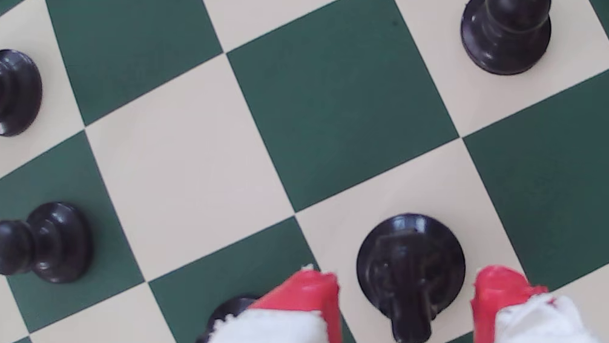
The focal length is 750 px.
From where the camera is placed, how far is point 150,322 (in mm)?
160

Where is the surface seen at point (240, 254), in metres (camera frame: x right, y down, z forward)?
(-0.014, 0.018, 0.157)

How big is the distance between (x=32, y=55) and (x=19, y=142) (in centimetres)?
2.1

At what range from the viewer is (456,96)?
0.150 metres

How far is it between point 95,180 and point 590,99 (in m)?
0.109

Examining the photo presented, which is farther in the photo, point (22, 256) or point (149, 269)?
point (149, 269)

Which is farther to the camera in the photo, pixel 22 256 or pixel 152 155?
pixel 152 155

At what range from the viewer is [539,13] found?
0.397 feet

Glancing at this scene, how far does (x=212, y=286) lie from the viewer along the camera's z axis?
6.21 inches

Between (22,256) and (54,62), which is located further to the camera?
(54,62)

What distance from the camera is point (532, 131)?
0.148 meters

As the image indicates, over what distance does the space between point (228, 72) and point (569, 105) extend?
7.2cm

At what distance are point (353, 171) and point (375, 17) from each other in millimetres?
32

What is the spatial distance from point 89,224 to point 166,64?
0.132ft

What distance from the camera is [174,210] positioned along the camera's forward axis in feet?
0.523

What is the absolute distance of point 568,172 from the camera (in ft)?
0.479

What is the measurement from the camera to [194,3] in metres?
0.160

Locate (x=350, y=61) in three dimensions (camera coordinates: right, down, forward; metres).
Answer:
(0.009, -0.023, 0.154)

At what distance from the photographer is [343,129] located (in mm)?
154

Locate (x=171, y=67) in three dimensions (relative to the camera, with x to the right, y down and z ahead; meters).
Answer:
(-0.030, -0.022, 0.160)

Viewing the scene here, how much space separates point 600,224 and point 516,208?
1.8 cm
